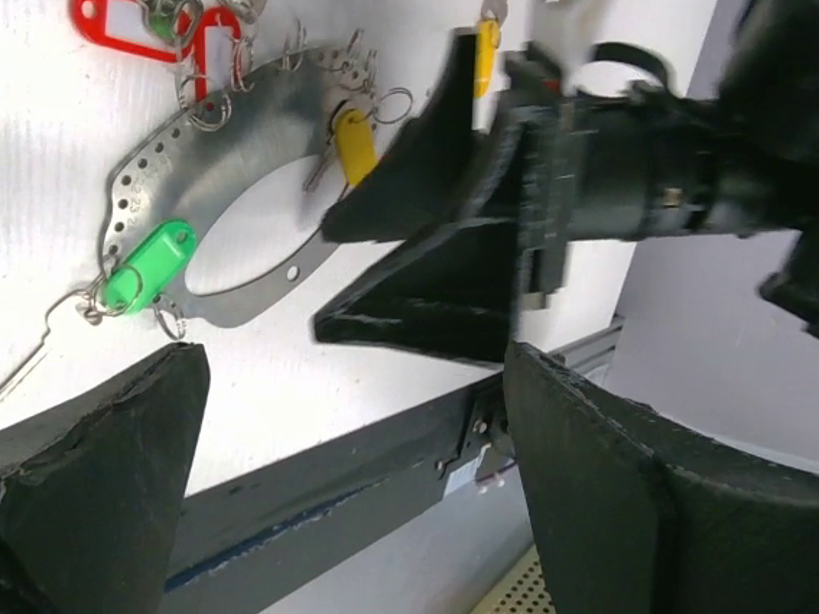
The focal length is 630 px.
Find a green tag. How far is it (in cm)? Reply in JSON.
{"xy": [145, 263], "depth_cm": 27.0}
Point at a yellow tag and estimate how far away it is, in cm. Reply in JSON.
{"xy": [356, 143], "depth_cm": 33.8}
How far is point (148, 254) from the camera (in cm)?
26.9
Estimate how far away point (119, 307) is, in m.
0.266
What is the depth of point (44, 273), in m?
0.243
